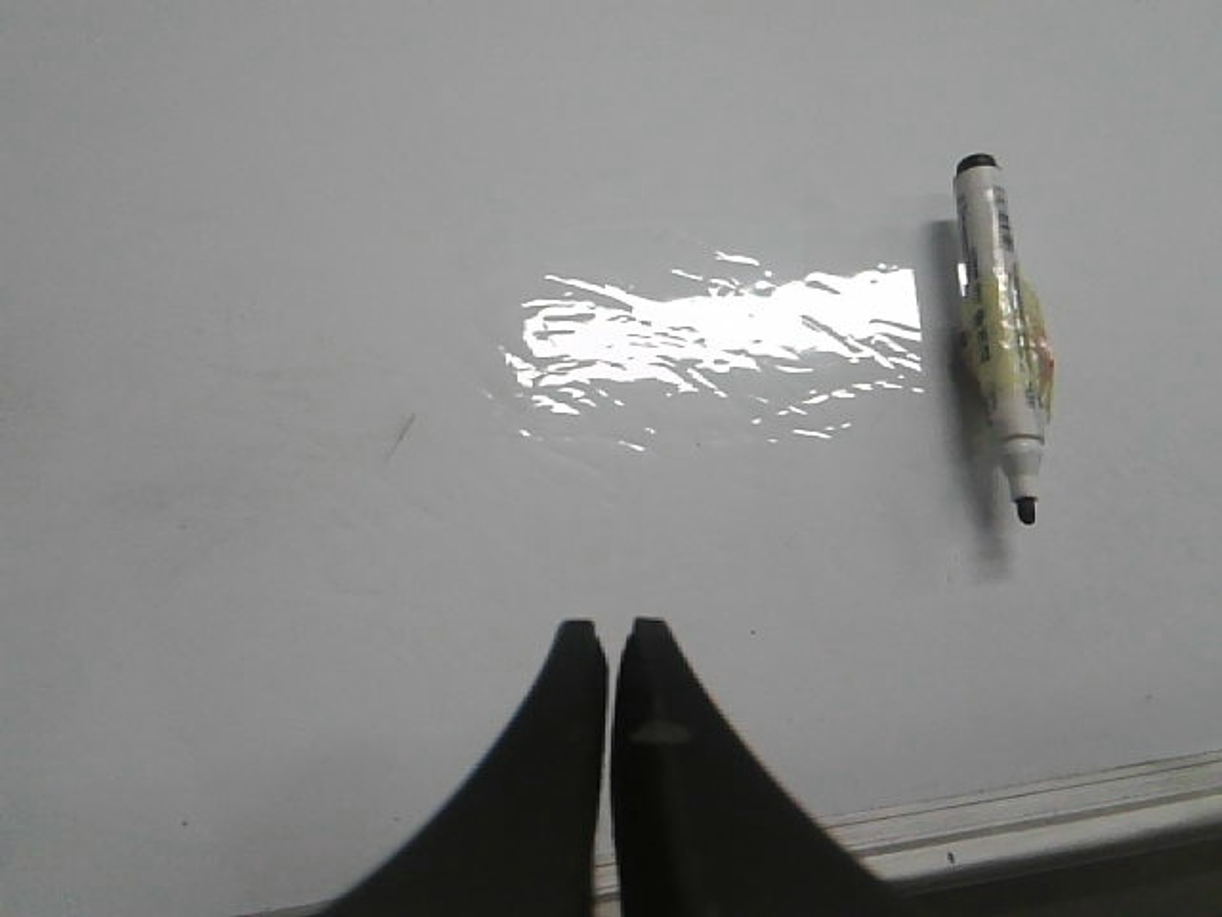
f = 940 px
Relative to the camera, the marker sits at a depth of 11.6 inches.
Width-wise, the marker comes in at 1.0 inches.
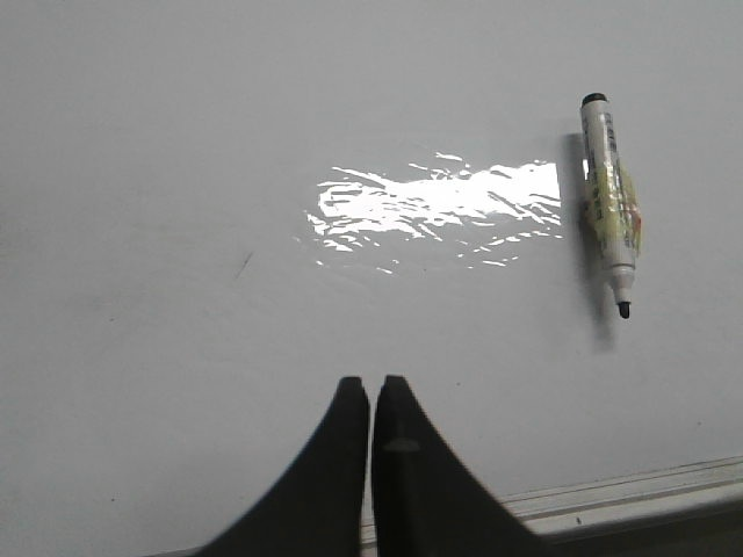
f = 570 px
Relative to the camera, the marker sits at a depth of 11.4 inches.
